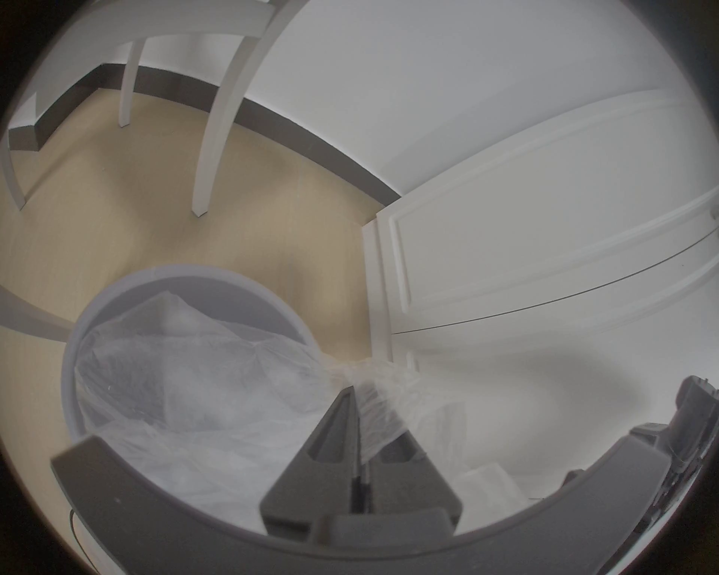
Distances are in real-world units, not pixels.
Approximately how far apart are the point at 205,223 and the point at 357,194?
0.58m

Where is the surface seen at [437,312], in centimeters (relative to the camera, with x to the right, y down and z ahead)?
(18.3, 5.6, 42.4)

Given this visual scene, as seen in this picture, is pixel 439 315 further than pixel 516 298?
Yes

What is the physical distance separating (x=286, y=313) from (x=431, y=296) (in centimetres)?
36.3

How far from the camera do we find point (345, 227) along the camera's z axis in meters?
0.64

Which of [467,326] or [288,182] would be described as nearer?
[467,326]

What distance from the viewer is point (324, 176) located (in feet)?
2.08

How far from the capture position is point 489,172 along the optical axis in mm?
364

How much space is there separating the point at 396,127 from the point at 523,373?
0.74 m

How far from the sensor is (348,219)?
665 millimetres

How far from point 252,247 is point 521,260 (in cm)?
56.4

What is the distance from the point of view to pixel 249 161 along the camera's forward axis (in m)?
0.43

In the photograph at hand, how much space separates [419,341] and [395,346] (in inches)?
2.87

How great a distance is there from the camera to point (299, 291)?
1.493ft

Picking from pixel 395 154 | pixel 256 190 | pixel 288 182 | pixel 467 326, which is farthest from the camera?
pixel 395 154

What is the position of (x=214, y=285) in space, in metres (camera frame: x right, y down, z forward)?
(-0.121, -0.002, 0.140)

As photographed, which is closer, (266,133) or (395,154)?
(266,133)

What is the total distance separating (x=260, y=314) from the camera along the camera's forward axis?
177 mm

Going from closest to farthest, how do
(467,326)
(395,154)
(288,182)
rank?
1. (467,326)
2. (288,182)
3. (395,154)

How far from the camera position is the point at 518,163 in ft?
1.02

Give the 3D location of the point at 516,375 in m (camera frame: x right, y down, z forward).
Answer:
(0.296, 0.163, 0.277)

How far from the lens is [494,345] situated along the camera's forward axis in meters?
0.32

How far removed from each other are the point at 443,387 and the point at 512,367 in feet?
0.50
